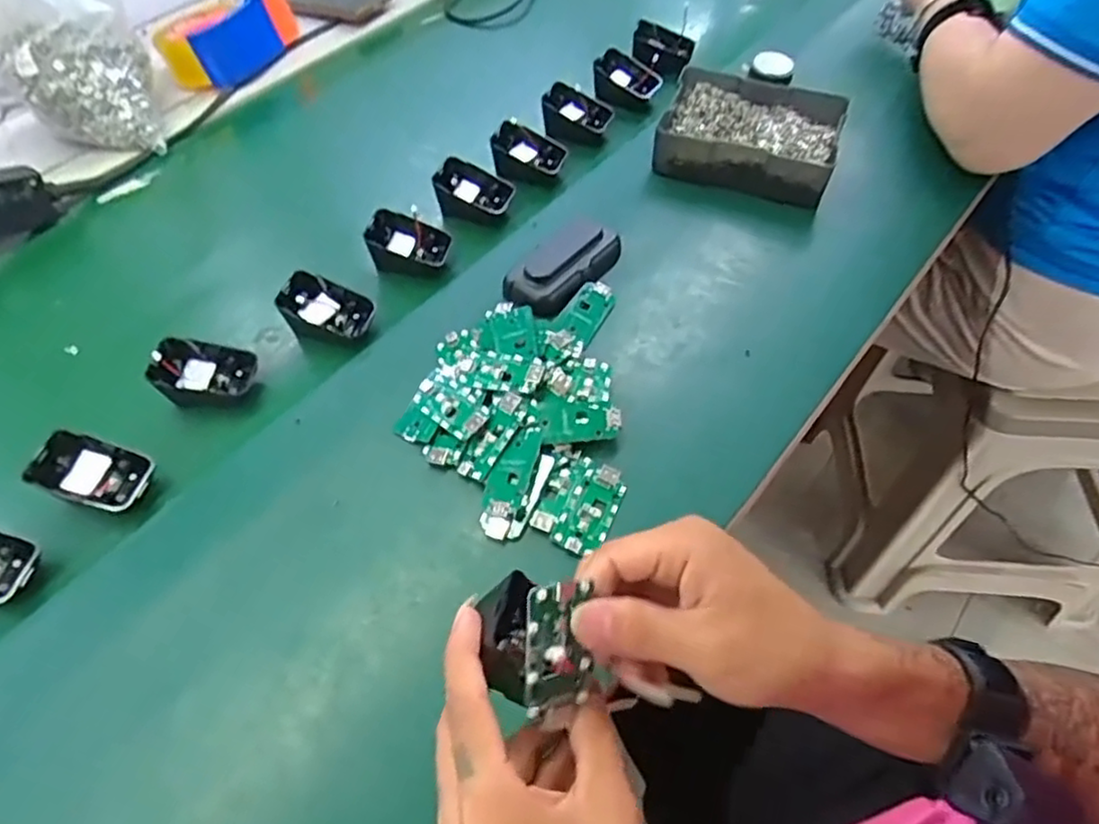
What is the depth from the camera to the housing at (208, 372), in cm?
50.2
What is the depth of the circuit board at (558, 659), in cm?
28.4
